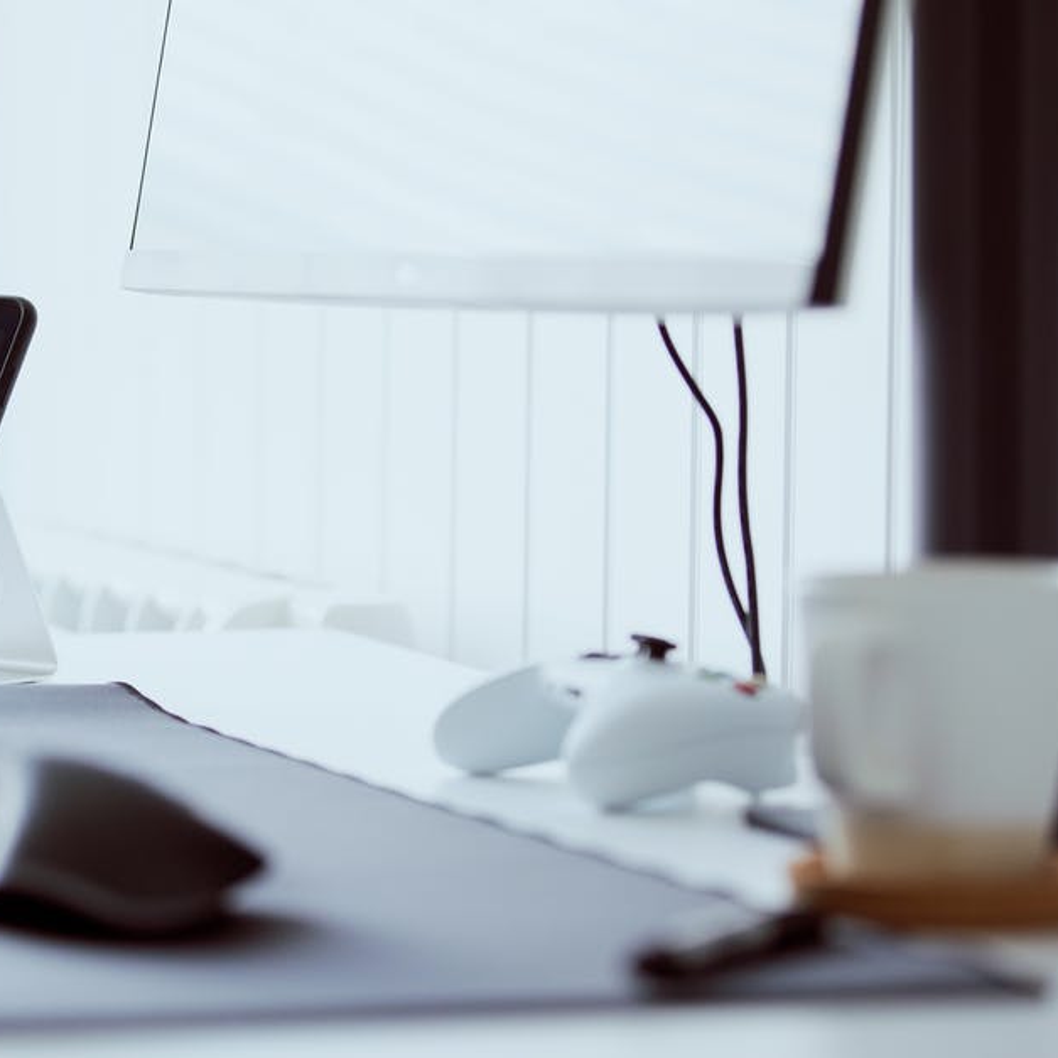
[INFO] farther object (the cable wire located at column 743, row 500 | the white game controller located at column 628, row 726): The cable wire.
[INFO] point column 677, row 537 depth estimate: 1559 millimetres.
[INFO] straight-line distance the cable wire located at column 743, row 500 to the white game controller located at column 628, row 726: 277 millimetres.
[INFO] point column 1006, row 682 depth (from camera): 1024 millimetres.
